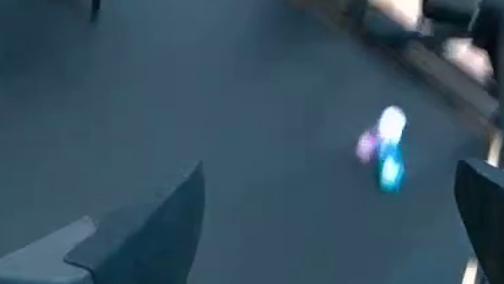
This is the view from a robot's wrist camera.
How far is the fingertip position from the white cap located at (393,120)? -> 38.3 centimeters
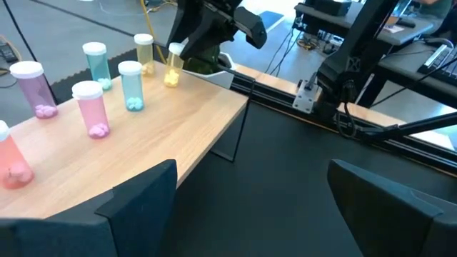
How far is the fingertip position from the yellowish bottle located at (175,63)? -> 27.7 centimeters
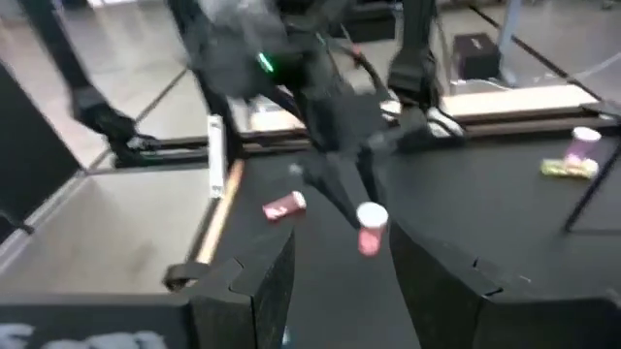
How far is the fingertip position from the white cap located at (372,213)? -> 20.5 centimeters
